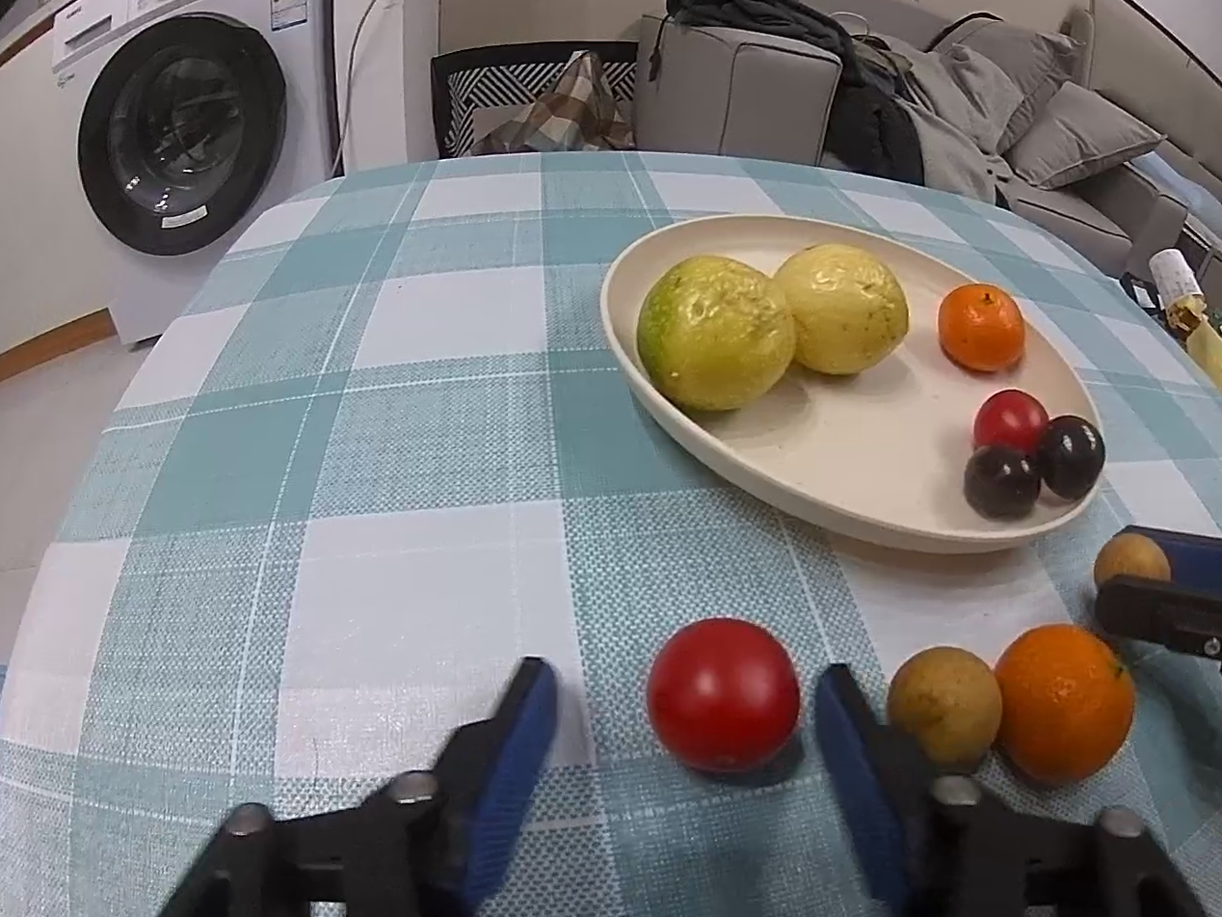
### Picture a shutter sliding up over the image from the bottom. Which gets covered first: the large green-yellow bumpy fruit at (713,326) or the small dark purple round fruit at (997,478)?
the small dark purple round fruit

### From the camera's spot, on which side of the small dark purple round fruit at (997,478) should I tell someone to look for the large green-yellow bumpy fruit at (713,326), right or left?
left

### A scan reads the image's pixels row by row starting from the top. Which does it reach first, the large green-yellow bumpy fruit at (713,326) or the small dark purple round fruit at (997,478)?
the large green-yellow bumpy fruit

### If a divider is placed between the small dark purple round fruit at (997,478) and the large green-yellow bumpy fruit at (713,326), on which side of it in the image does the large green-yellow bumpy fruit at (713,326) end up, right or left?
left

